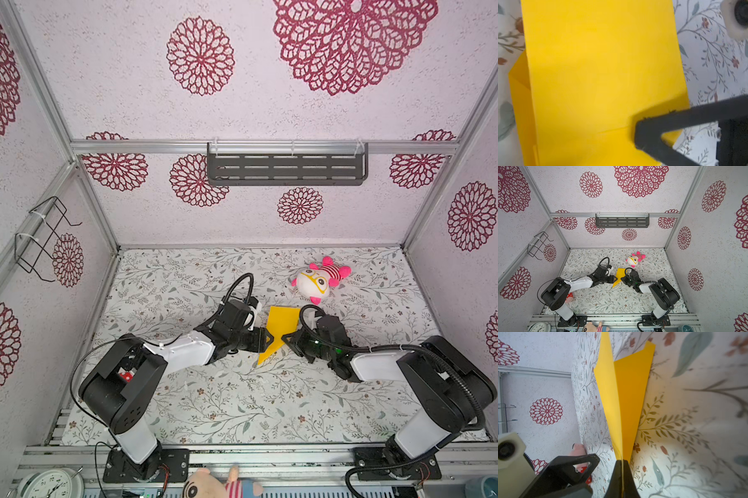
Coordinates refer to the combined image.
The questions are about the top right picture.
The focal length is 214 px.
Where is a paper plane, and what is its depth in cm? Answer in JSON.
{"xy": [596, 48], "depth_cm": 12.8}
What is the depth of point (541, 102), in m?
0.113
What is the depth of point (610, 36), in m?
0.133
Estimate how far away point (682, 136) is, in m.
0.223
